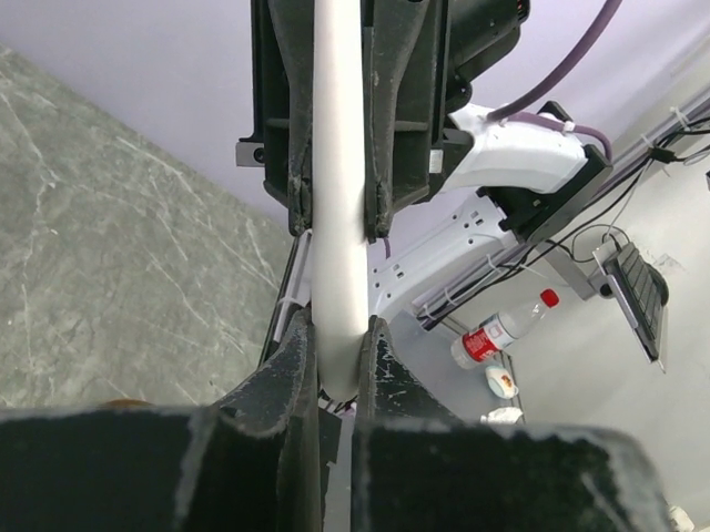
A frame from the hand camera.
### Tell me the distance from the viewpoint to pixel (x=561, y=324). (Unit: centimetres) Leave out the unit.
119.2

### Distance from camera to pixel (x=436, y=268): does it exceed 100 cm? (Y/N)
N

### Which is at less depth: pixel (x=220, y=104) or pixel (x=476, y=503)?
pixel (x=476, y=503)

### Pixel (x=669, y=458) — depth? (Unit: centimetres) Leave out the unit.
158.4

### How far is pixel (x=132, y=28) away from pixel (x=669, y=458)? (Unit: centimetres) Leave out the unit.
193.1

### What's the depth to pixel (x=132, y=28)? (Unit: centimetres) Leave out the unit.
67.2

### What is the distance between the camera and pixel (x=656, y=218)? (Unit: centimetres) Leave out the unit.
101.0

